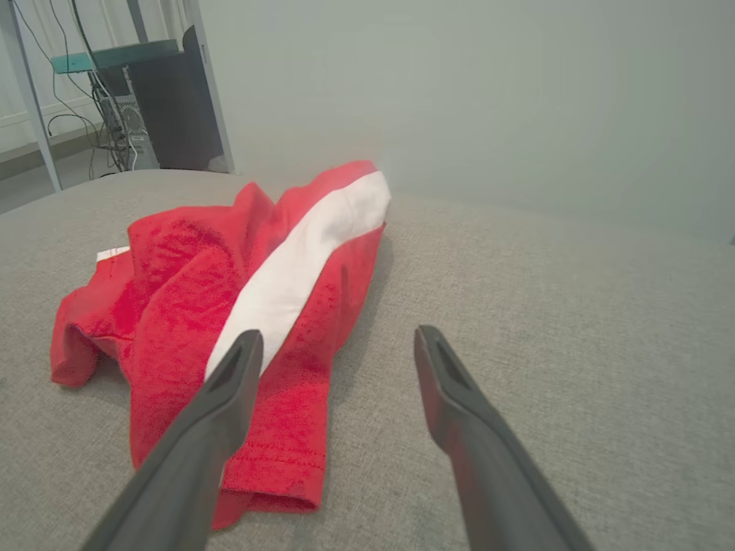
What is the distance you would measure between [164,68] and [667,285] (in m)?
1.332

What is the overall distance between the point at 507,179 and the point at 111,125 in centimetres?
113.5

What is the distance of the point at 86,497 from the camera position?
15.8 centimetres

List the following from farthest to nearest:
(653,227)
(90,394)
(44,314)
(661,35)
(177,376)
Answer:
(653,227)
(661,35)
(44,314)
(90,394)
(177,376)

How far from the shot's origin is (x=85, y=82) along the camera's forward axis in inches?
42.04

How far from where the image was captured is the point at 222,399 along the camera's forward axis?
0.249ft

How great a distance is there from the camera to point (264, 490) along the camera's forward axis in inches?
5.50

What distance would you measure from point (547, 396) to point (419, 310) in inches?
3.29

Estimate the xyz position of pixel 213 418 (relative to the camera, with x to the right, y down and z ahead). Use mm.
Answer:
(-30, 28, 72)

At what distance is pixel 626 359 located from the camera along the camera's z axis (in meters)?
0.214

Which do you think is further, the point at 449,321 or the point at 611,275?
the point at 611,275

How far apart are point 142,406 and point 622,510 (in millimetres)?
188

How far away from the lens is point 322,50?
0.635m

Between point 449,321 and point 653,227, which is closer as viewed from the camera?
point 449,321

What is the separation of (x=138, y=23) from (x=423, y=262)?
5.015ft

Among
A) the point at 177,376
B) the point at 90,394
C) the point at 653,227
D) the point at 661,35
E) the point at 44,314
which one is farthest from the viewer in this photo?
the point at 653,227

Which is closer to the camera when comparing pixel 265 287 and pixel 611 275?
pixel 265 287

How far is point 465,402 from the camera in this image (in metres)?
0.082

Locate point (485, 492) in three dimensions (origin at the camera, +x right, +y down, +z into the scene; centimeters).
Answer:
(2.0, 3.7, 6.6)

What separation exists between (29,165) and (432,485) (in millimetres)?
1962

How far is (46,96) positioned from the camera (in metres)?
1.338

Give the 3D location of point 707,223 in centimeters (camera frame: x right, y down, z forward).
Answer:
(50.0, -7.6, 58.9)

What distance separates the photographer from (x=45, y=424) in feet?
0.607
